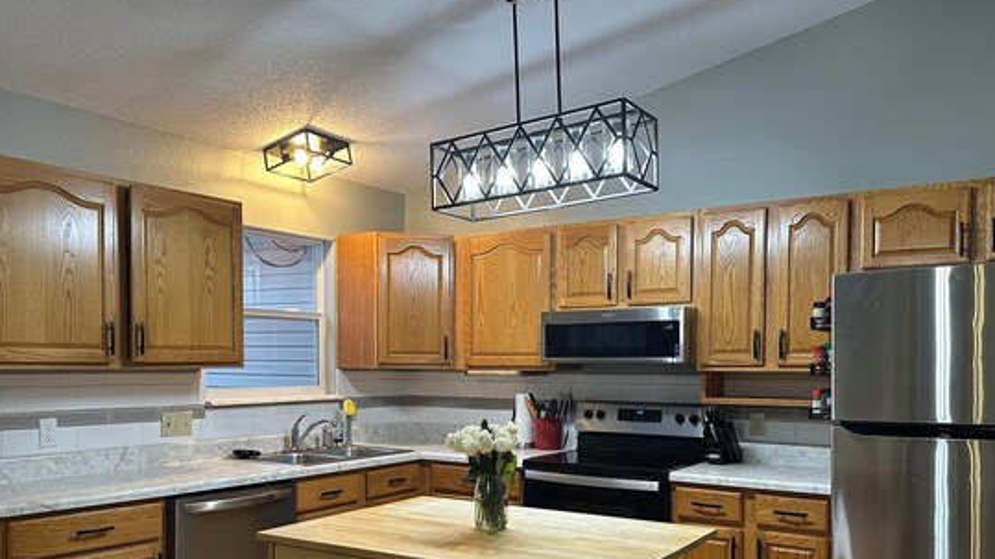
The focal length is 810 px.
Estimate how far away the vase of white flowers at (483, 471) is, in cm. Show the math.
Opposite edges: (468, 424), (505, 529)
Real span ≈ 31.5 cm
Apparent span = √((505 - 468)² + (529 - 424)²) = 111 px
Depth = focal length · real span / apparent span = 810 · 31.5 / 111 = 229.9 cm
